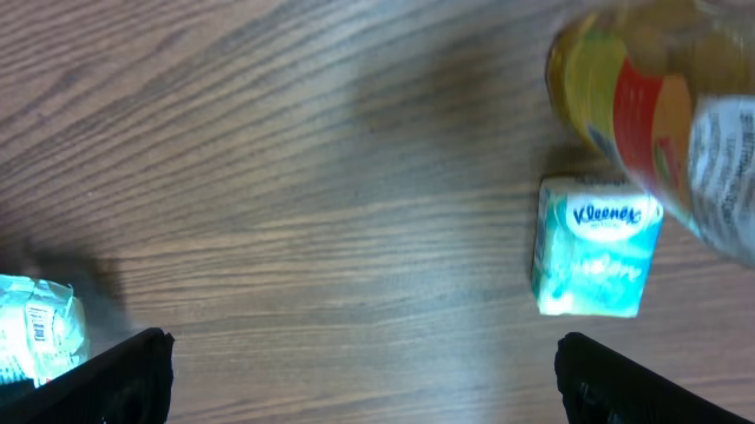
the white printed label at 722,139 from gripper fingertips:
86 mm
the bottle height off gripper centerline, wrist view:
62 mm up
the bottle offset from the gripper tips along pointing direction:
32 mm
